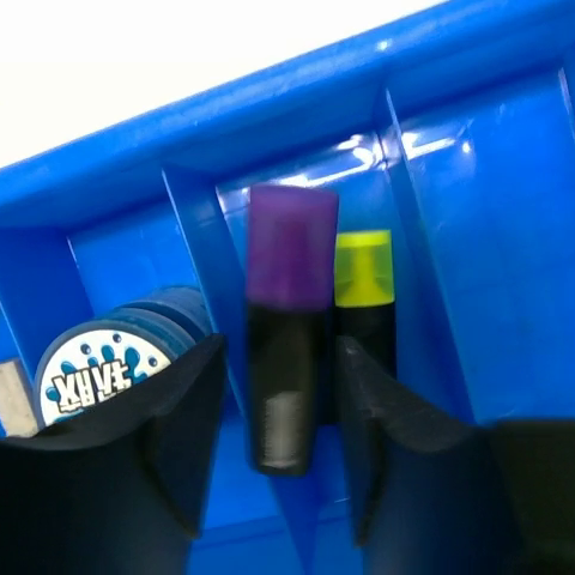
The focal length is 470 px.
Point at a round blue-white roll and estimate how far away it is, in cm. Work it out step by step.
Position in the image: (96, 359)
Endpoints: (35, 391), (173, 322)
Size in pixels = √((173 - 35)² + (391 - 322)²) = 154 px
True size ≈ 5.7 cm
Depth = focal length · true size / size in pixels = 470 · 5.7 / 154 = 17.4 cm
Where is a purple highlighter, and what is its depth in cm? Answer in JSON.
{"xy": [294, 221], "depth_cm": 12.7}
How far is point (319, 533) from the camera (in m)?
0.222
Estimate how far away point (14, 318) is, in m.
0.188
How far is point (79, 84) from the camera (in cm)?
22.7
